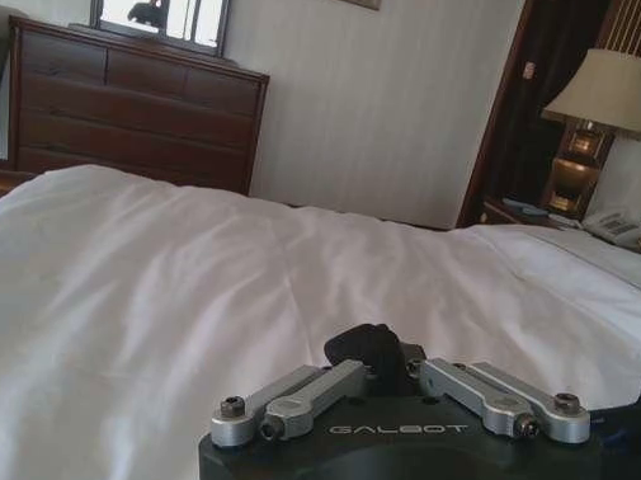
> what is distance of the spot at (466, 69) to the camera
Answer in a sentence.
In this image, the depth of the spot at (466, 69) is roughly 324 centimetres.
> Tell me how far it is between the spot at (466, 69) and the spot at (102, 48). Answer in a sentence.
In the real scene, the spot at (466, 69) and the spot at (102, 48) are separated by 217 centimetres, point to point.
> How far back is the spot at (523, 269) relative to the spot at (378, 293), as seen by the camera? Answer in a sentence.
The spot at (523, 269) sits deeper in the scene than the spot at (378, 293), by 36 centimetres.
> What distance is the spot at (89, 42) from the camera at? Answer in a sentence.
The camera is separated from the spot at (89, 42) by 237 centimetres.
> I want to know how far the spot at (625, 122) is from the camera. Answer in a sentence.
The spot at (625, 122) lies at roughly 196 centimetres from the camera.
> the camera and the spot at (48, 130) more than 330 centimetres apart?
no
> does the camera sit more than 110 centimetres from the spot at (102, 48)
yes
